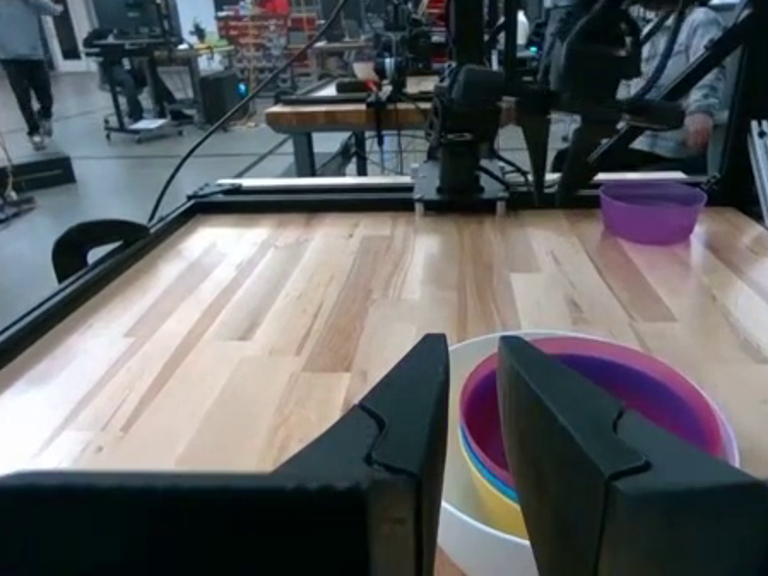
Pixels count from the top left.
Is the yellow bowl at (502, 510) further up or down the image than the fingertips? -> down
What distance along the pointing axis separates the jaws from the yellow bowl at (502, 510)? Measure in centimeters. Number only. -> 9.1
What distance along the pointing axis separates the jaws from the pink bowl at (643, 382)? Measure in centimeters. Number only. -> 17.4
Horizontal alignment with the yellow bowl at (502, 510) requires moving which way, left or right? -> right
